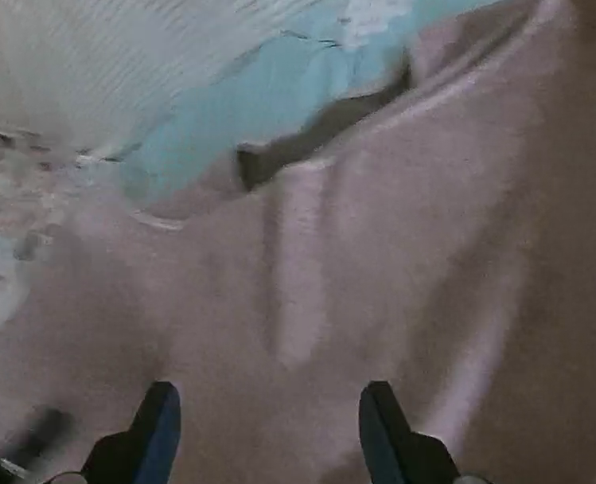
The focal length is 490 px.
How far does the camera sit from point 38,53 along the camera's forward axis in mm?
479

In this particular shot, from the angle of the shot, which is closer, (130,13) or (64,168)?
(130,13)

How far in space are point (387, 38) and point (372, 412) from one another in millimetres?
251

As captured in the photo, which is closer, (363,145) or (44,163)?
(363,145)

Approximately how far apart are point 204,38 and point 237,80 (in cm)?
5.1

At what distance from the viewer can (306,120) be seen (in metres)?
0.32

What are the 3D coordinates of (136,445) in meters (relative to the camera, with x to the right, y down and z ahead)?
(-0.032, 0.040, 0.088)

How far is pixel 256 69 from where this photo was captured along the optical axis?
1.321 ft

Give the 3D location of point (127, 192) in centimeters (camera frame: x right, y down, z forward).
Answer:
(-19.9, -6.0, 55.3)

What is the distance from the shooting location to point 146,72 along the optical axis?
1.555ft

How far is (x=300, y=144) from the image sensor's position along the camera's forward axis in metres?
0.32

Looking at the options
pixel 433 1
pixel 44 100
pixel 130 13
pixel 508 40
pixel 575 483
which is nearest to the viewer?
pixel 575 483

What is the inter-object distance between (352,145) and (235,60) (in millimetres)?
239

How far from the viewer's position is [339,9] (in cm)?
33.3

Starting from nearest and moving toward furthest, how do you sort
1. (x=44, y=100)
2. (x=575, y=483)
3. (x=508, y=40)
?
(x=575, y=483) < (x=508, y=40) < (x=44, y=100)

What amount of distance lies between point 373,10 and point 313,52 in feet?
0.19

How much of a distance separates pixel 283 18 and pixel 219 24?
6.1 cm

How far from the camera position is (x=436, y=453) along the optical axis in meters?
0.09

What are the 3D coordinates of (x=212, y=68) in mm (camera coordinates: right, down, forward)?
(-81, -169, 451)

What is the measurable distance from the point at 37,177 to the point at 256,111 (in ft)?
1.50

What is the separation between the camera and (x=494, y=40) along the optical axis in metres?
0.19

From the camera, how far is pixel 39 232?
0.60m

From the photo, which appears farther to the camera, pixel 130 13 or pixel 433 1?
pixel 130 13
